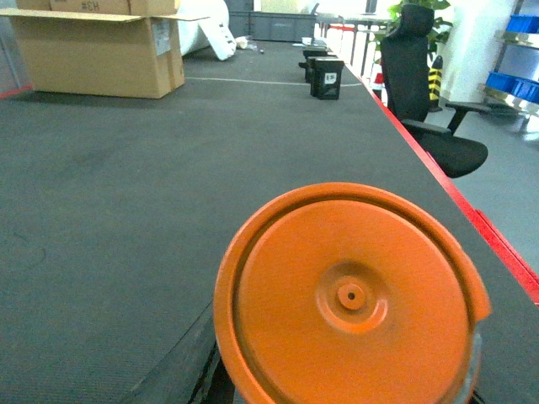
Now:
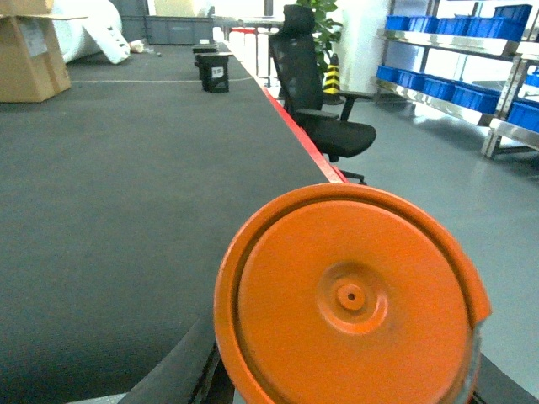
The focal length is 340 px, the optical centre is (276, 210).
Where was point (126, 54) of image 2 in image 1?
[233, 50]
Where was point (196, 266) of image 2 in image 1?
hidden
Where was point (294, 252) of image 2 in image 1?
moved
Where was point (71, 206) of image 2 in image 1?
[194, 224]
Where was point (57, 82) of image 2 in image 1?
[174, 78]
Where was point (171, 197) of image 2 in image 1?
hidden
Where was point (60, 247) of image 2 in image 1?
[188, 277]
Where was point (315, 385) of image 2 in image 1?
moved
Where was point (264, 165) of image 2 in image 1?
hidden
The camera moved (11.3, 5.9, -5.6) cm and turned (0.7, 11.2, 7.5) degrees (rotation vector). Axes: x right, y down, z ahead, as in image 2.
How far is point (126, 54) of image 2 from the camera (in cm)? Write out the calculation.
In image 1: (233, 50)
Lens distortion: small
Without the rotation = (233, 50) rotated by (-0.7, -11.2, -7.5) degrees = (142, 59)
Disparity in x = 142 - 126 = 16 px
Pixels from centre = 142 - 276 = -134 px
Depth = (focal length * move right - pixels from centre * move ahead) / disparity = (340 * 11.3 - (-134) * (-5.6)) / 16 = (3842 - 750.4) / 16 = 3091.6 / 16 = 193.2 cm
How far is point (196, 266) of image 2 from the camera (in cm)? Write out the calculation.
In image 1: hidden, so can't triangulate
Depth by eye ~ 44.0 cm
